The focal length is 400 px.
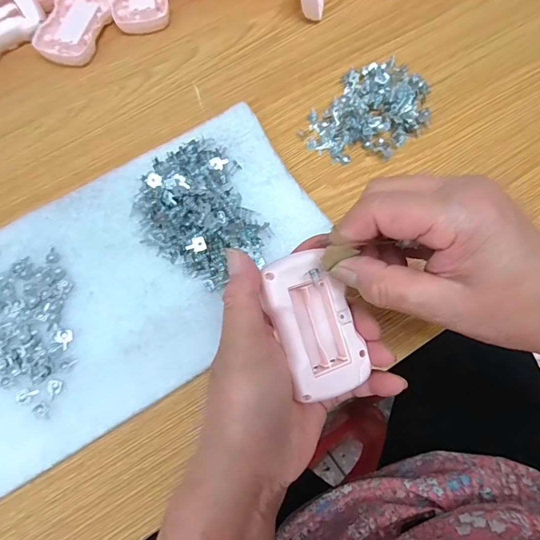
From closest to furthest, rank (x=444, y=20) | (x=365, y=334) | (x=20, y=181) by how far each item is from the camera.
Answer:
(x=365, y=334) < (x=20, y=181) < (x=444, y=20)

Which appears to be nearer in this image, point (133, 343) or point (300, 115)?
point (133, 343)

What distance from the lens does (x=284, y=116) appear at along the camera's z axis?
0.37 metres

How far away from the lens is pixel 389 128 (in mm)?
353

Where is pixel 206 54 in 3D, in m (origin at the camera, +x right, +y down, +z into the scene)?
(-0.062, -0.211, 0.393)

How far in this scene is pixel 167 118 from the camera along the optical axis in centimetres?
36.9

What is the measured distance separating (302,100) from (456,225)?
0.25 m

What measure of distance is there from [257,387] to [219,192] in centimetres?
17.6

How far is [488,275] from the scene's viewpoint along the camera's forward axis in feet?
0.58

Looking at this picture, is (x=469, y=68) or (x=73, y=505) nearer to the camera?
(x=73, y=505)

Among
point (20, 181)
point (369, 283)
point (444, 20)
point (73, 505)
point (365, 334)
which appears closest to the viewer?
point (369, 283)

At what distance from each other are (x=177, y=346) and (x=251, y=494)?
12.4 centimetres

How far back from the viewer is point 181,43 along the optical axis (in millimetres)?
396

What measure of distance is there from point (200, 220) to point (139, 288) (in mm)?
72

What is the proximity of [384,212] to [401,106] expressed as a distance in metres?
0.22

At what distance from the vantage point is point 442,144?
353 mm

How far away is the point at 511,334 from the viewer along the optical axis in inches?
7.38

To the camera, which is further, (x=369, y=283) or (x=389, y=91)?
(x=389, y=91)

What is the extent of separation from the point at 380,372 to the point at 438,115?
0.25m

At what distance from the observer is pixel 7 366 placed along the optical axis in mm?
296

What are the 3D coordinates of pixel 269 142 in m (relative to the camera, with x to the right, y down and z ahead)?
(0.000, -0.111, 0.346)

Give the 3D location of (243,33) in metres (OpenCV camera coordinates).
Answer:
(-0.027, -0.237, 0.401)

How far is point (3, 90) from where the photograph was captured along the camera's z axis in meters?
0.39
